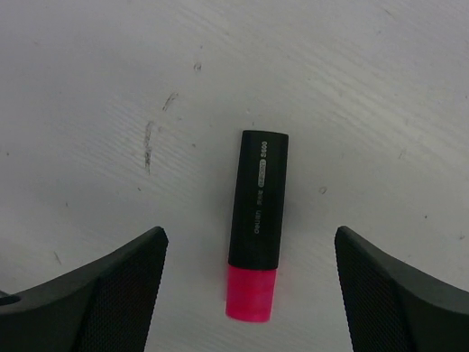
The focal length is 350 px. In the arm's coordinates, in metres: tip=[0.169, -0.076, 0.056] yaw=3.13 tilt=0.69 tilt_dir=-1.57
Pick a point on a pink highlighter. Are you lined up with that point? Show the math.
Pink highlighter: pixel (256, 225)
Where the gripper would land if it went straight down: (249, 232)
Error right in the image ≈ 0.003 m
Error up in the image ≈ 0.004 m
Image right, in the arm's axes = (cos(yaw), sin(yaw)) = (cos(3.13), sin(3.13)) = (-1.000, 0.012)
Image up, in the arm's axes = (-sin(yaw), cos(yaw)) = (-0.012, -1.000)
Move = error right × image right + error up × image up = 0.003 × (-1.000, 0.012) + 0.004 × (-0.012, -1.000) = (-0.003, -0.004) m
New position = tip + move = (0.169, -0.076) + (-0.003, -0.004) = (0.166, -0.080) m
Distance to move = √((-0.003)² + (-0.004)²) = 0.005 m
Lined up (within 0.02 m)? 0.005 < 0.02, so yes
